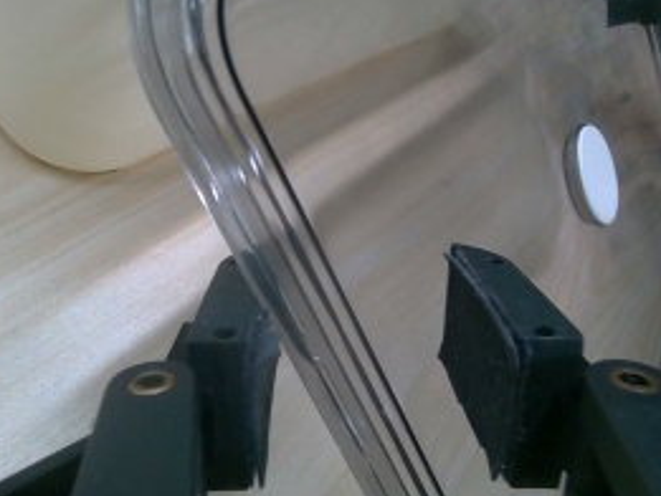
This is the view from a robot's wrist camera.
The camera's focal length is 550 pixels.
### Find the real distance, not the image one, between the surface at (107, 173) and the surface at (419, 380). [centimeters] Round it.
The distance of the surface at (107, 173) from the surface at (419, 380) is about 12 cm.

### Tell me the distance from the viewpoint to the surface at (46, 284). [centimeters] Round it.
The range from the camera to the surface at (46, 284) is 15 cm.

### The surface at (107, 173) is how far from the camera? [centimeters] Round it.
Measured from the camera, the surface at (107, 173) is 17 cm away.

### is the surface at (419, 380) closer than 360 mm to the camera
yes

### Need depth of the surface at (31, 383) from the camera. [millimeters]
From the lens, the surface at (31, 383) is about 130 mm away.

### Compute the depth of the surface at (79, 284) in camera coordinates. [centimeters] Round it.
In this image, the depth of the surface at (79, 284) is roughly 15 cm.

